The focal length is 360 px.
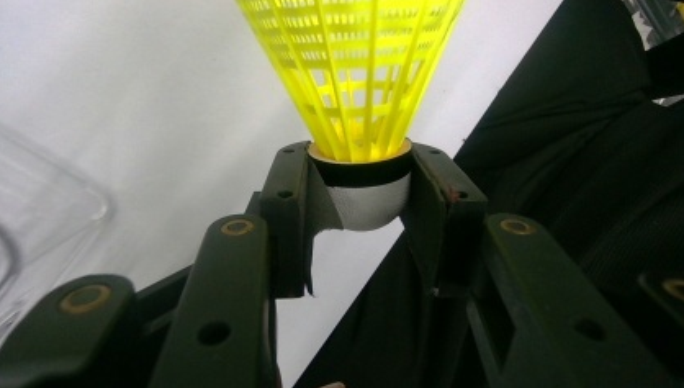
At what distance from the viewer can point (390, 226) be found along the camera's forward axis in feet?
0.659

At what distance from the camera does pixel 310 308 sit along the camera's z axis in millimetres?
192

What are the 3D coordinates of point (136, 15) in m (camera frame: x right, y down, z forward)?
(-0.087, -0.075, 0.149)

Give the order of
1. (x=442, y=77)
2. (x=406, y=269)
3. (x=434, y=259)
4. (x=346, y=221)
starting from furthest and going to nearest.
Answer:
1. (x=406, y=269)
2. (x=442, y=77)
3. (x=346, y=221)
4. (x=434, y=259)

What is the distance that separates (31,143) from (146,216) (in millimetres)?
52

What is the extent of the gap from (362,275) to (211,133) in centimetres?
10.9

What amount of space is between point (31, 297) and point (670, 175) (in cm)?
38.3

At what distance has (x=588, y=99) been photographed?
29.3 cm

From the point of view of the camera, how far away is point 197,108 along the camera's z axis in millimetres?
162

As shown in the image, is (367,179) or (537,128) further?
(537,128)

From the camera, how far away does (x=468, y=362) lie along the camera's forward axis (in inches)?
10.20

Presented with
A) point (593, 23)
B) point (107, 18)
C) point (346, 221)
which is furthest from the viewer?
point (593, 23)

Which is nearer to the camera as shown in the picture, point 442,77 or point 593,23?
point 442,77

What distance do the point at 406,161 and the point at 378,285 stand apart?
171 millimetres

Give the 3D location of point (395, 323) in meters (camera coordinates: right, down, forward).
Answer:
(0.039, 0.095, 0.259)

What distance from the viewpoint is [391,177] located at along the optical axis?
0.101 metres

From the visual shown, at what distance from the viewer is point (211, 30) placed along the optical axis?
15.9 cm

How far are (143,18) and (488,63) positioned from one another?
17.9 cm

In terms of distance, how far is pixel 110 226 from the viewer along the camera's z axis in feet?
0.514

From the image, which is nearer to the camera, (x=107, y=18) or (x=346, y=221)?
(x=346, y=221)

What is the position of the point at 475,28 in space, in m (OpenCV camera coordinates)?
(0.075, -0.094, 0.201)

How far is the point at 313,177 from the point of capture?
10.1cm

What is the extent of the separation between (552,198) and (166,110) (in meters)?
0.269
